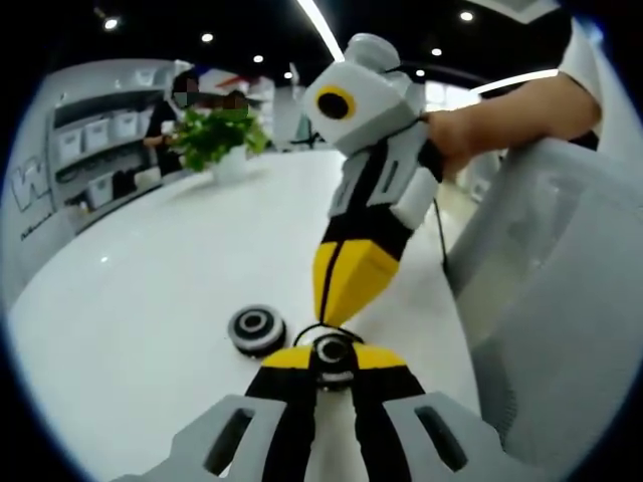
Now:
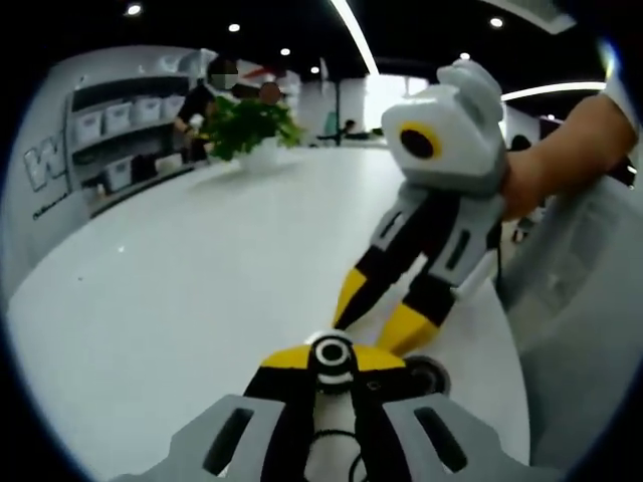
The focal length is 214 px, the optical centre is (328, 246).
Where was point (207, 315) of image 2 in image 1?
[173, 303]
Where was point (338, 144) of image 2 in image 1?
[311, 147]
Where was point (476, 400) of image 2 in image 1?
hidden
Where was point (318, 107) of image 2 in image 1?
[291, 113]
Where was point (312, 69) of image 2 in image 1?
[286, 74]
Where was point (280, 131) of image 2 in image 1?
[246, 139]
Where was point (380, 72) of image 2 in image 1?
hidden
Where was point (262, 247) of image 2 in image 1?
[223, 245]
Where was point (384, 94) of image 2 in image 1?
hidden
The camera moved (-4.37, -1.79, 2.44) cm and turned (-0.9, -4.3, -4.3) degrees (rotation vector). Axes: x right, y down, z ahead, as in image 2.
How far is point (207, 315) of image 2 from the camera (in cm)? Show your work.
In image 1: (173, 303)
Lens distortion: too large to triangulate
Depth by eye ≈ 16.5 cm
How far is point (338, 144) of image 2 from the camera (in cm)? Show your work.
In image 1: (311, 147)
Lens distortion: too large to triangulate
Depth by eye ≈ 194.3 cm
